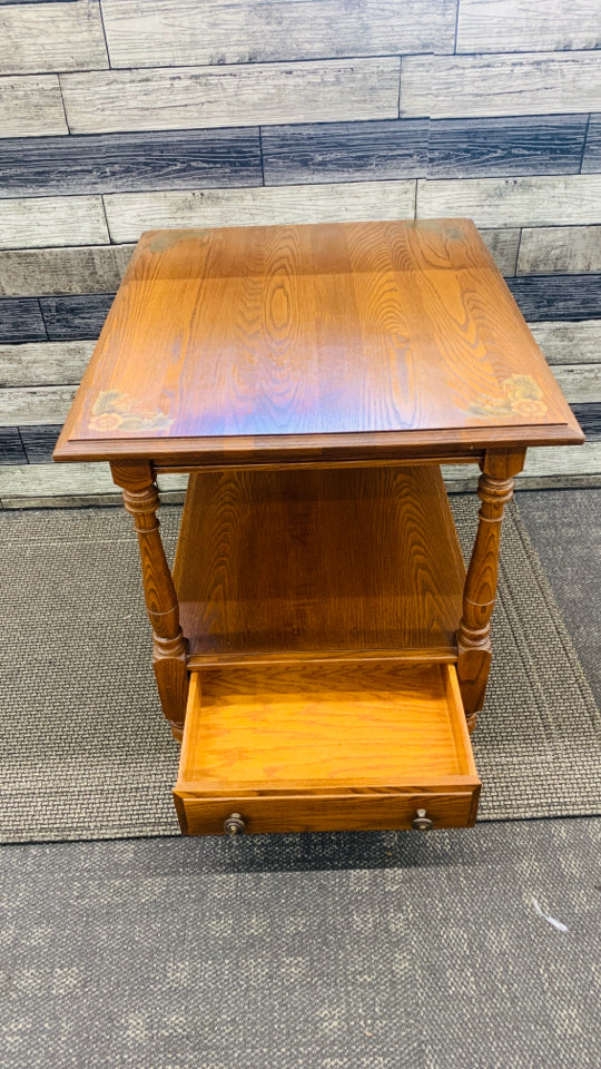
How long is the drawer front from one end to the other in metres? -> ~0.38 meters
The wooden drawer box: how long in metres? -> ~0.39 meters
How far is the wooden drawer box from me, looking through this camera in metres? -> ~1.41 meters
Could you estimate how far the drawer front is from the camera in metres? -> ~1.30 meters
